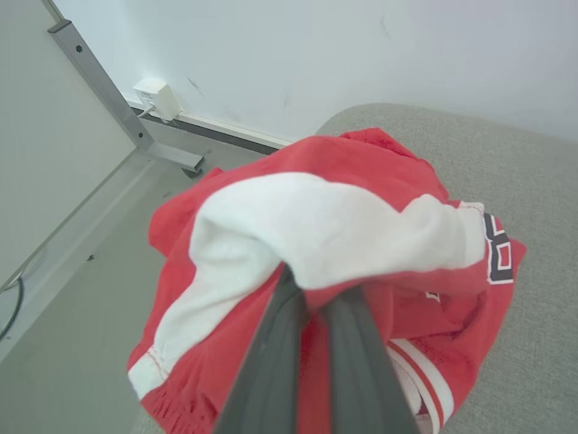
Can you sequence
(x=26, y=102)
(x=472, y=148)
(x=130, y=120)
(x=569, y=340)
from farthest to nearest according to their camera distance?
(x=130, y=120) > (x=26, y=102) > (x=472, y=148) > (x=569, y=340)

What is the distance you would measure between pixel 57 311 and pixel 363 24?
0.85 m

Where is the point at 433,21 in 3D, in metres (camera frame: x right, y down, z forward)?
(0.197, -0.268, 0.387)

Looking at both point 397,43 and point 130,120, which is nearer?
point 397,43

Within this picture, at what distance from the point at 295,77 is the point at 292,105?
65mm

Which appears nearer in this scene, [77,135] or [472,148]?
[472,148]

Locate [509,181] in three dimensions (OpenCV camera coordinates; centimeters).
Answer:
(21.2, -3.5, 26.4)

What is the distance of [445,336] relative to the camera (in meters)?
0.16

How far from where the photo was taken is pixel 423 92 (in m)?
0.46

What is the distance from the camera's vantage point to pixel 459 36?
38.4cm

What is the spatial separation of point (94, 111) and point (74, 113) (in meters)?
0.04

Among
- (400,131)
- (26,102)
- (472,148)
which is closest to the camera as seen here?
(472,148)

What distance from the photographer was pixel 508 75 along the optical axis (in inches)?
15.16

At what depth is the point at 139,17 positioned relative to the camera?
0.63 metres

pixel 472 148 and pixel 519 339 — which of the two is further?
pixel 472 148

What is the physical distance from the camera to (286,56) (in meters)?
0.54

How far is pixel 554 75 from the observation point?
1.175 ft

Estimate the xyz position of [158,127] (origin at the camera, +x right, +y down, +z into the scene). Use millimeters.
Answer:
(-394, -272, 925)

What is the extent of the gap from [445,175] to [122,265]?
74.6cm

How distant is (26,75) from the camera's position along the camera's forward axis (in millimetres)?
579

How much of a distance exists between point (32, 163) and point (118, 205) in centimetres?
25.4

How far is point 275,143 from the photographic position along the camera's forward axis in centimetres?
73.7

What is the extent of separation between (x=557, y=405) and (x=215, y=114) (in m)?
0.80
